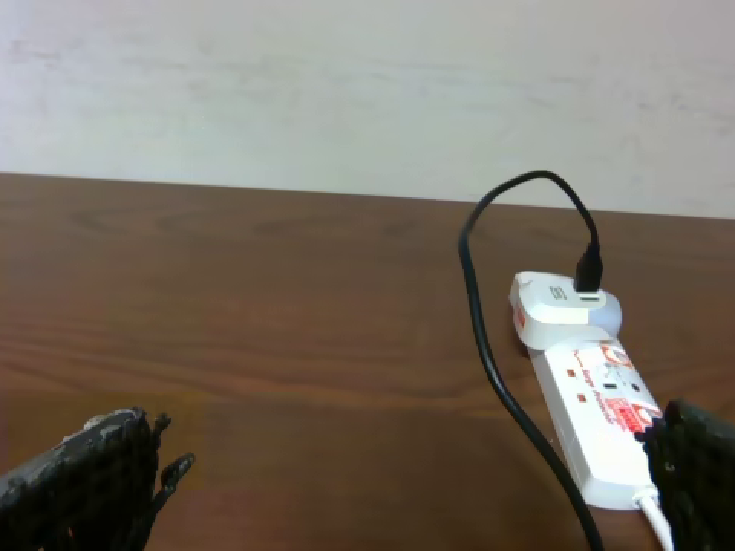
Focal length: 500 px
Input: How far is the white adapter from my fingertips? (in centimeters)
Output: 25.4
